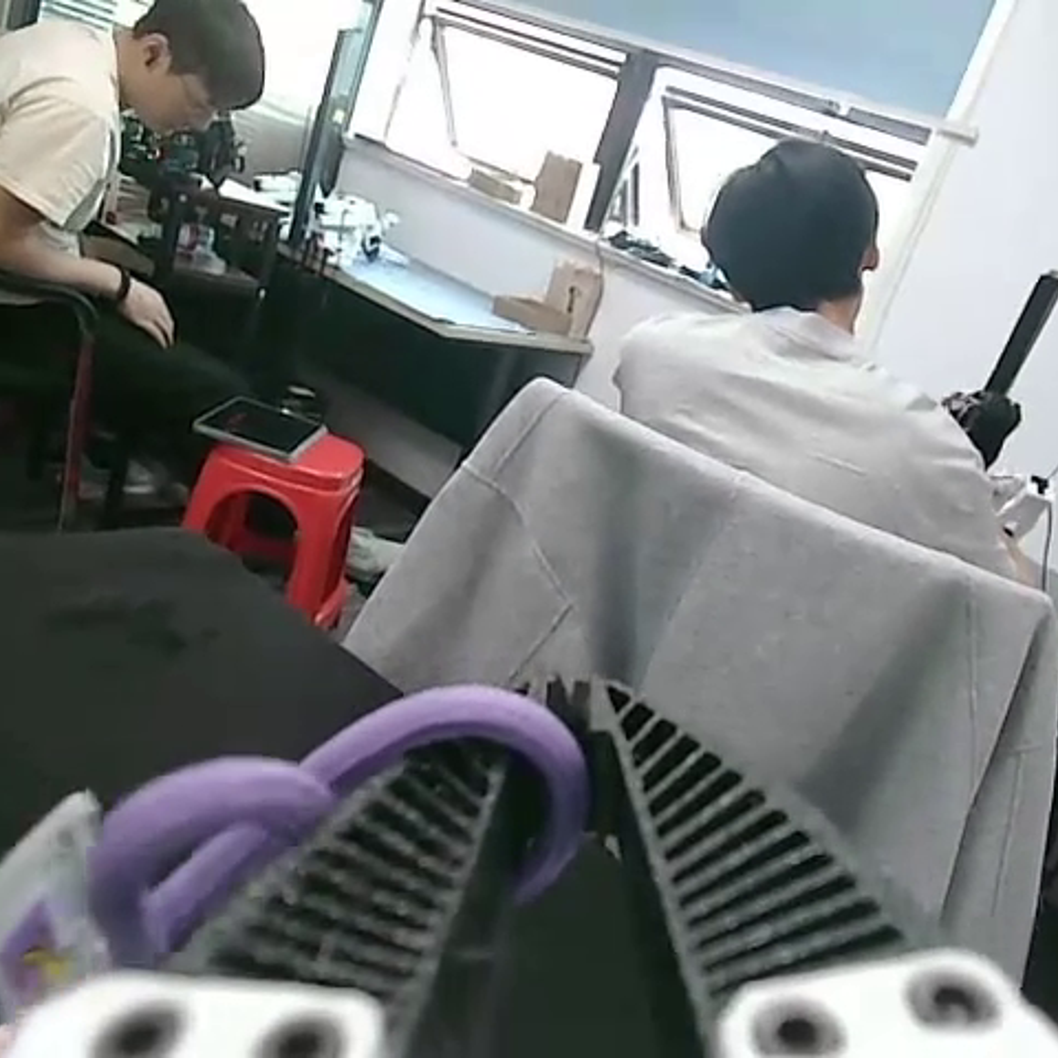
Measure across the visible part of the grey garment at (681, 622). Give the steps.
Real size ≈ 54.2 cm
Endpoints: (432, 506), (1049, 794)
Size in pixels = √((1049 − 432)² + (794 − 506)²) = 681 px
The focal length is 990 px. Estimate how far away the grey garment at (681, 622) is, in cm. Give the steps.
Depth = focal length × real size ÷ size in pixels = 990 × 54.2 ÷ 681 = 78.8 cm
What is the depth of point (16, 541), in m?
0.736
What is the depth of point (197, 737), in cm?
60.8
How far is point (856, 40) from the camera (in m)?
2.264
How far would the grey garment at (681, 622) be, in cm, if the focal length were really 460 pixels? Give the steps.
Depth = focal length × real size ÷ size in pixels = 460 × 54.2 ÷ 681 = 36.6 cm
